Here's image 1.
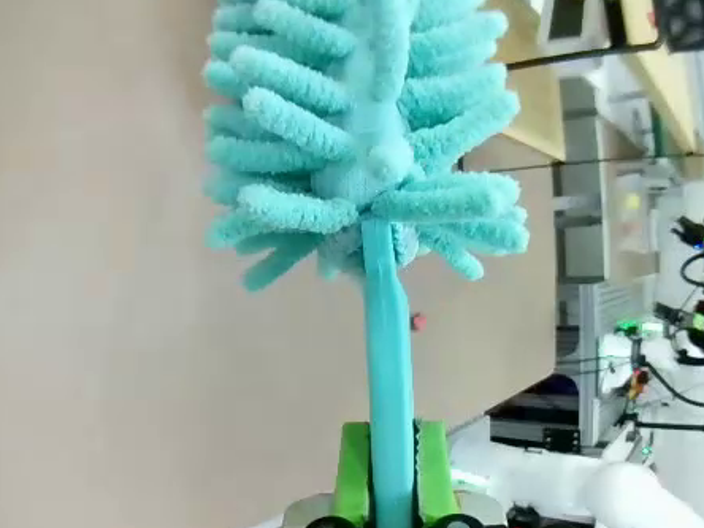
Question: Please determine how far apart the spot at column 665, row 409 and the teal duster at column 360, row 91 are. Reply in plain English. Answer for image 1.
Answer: approx 320.5 cm

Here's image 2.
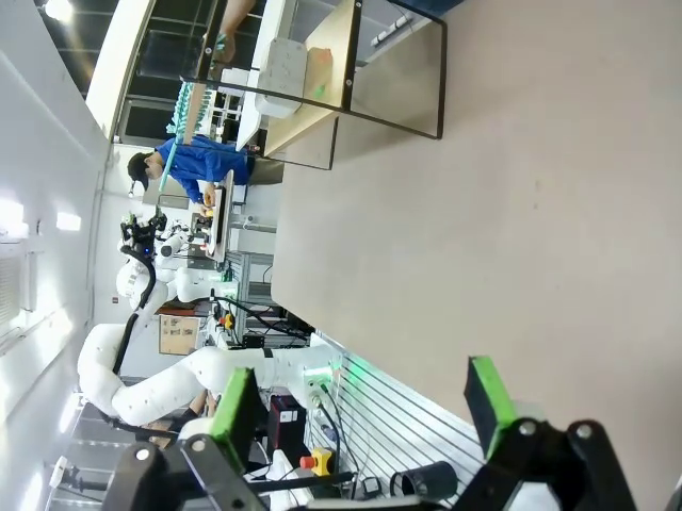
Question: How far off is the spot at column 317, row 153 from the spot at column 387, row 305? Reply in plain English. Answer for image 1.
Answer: I get 3.7 cm.

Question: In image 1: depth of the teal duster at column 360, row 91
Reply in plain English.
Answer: Its depth is about 12.7 cm.

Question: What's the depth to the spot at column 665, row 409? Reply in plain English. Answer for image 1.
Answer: 272.5 cm, roughly.

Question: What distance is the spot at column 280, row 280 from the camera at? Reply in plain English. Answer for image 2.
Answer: The spot at column 280, row 280 sits about 116.7 cm away.

